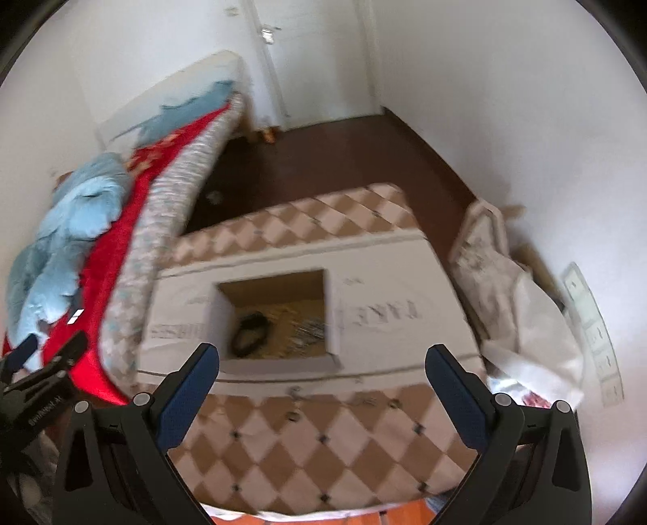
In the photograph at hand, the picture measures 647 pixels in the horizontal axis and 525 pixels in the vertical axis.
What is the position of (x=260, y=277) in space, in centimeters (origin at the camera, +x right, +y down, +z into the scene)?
(-8.5, 0.3, 34.3)

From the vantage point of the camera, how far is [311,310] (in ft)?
1.232

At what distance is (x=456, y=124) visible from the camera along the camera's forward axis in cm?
91.3

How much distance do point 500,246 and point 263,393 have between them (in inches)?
31.21

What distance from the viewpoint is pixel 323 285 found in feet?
1.174

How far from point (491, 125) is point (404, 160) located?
2.454 feet

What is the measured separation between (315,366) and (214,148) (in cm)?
116.1

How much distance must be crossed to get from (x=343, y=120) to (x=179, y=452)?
2406mm

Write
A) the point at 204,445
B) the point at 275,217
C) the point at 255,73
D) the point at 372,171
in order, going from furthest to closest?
the point at 255,73 > the point at 372,171 > the point at 275,217 > the point at 204,445

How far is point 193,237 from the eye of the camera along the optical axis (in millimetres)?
552

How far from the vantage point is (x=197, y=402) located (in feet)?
0.267

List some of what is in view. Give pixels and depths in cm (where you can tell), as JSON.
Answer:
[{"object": "table", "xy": [324, 452], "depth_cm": 25.4}, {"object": "open cardboard box", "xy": [328, 320]}]

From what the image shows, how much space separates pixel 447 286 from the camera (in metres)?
0.359

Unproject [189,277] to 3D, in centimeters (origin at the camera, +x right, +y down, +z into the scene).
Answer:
(-27.8, 0.5, 47.4)

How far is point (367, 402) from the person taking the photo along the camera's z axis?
0.285 metres

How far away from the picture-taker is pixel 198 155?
917 mm

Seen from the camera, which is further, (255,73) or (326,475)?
(255,73)

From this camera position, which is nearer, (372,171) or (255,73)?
(372,171)
